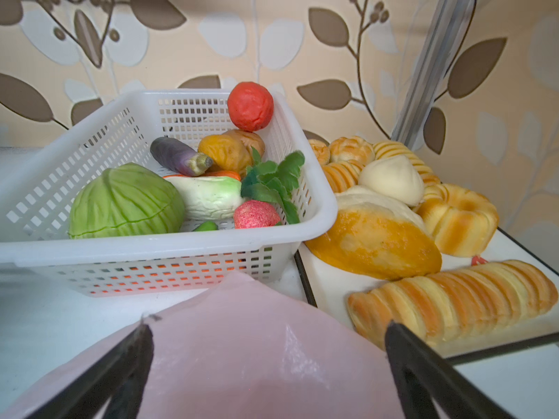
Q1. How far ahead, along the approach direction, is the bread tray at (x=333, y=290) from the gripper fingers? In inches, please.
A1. Around 4.3 inches to go.

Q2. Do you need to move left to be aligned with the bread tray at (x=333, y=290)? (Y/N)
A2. N.

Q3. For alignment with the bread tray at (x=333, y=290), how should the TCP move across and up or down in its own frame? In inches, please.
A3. You'd move 2.5 inches right and 3.5 inches down.

